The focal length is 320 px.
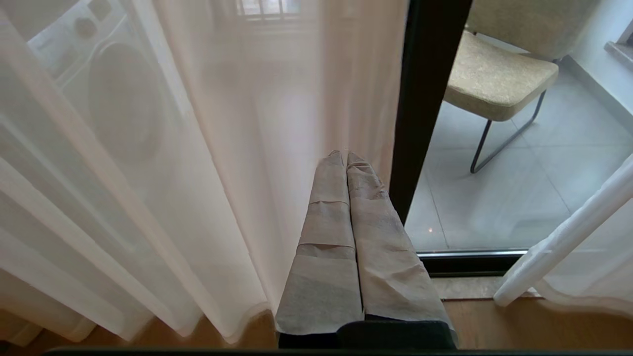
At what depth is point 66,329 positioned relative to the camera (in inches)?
40.49

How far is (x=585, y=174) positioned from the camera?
1327mm

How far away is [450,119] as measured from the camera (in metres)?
1.550

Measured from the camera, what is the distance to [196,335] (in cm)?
101.3

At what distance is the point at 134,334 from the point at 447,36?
1188 mm

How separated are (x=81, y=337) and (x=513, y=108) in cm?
167.0

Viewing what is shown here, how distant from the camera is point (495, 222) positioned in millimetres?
1221

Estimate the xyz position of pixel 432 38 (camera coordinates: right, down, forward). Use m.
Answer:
(0.184, -0.240, 0.504)

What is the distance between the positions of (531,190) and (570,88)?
76.4cm

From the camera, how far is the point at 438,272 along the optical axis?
3.726 feet

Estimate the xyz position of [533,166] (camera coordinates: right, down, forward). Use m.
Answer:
(0.932, -0.103, 1.370)

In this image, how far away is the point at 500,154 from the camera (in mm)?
1418

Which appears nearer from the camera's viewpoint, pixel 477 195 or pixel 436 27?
pixel 436 27

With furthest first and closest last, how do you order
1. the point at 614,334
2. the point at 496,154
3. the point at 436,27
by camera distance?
1. the point at 496,154
2. the point at 614,334
3. the point at 436,27

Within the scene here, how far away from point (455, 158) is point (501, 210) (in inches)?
11.70

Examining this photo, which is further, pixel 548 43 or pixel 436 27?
pixel 548 43

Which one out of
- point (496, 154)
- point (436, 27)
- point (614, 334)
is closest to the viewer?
point (436, 27)

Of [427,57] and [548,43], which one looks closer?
[427,57]

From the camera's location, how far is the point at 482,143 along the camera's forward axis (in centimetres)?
129.4

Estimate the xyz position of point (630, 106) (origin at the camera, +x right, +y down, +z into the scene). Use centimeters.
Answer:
(136.4, -37.0, 138.3)

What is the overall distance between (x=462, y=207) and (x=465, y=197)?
56mm

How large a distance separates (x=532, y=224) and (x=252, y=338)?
1.088 m

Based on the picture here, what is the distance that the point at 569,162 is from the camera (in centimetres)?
136.6
